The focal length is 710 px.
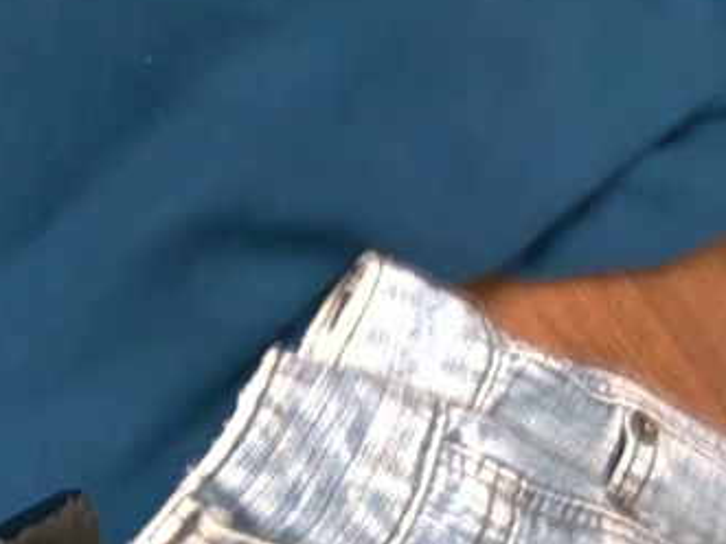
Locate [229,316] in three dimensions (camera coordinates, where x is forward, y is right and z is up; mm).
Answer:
(158, -28, -10)

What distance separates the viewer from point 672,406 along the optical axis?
0.689 feet

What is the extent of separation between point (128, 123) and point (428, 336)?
81 mm

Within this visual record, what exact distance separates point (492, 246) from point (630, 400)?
7.0cm

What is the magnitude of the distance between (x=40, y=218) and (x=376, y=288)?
7.0cm

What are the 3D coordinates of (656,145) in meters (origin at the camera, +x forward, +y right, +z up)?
(0.208, 0.090, 0.039)

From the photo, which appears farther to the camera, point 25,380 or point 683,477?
point 683,477

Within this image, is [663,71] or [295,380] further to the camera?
[663,71]

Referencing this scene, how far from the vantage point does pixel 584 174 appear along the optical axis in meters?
0.18

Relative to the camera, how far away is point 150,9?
14.8 centimetres

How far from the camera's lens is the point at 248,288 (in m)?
0.16

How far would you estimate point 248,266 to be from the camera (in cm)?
15.8

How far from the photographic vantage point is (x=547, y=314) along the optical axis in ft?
0.68

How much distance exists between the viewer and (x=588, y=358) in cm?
20.7

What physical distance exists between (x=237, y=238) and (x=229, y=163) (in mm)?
16

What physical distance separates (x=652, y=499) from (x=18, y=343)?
15.9cm

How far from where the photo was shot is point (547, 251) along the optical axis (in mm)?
200

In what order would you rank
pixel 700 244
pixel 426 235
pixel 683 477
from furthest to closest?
pixel 700 244 > pixel 683 477 > pixel 426 235

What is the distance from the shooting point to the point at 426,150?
0.17m

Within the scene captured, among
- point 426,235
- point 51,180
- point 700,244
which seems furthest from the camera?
point 700,244

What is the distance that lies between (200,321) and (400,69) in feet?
0.24

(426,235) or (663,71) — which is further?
(663,71)

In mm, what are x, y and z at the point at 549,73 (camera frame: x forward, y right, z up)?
(186, 50, 53)
